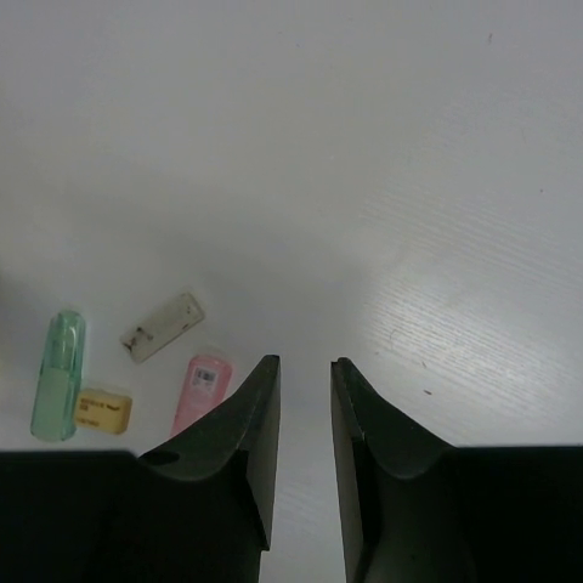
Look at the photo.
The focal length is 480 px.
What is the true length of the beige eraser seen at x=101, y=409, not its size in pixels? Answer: Around 3.5 cm long.
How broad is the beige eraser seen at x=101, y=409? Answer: Just about 2.4 cm.
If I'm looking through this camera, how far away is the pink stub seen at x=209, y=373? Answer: 30.2 cm.
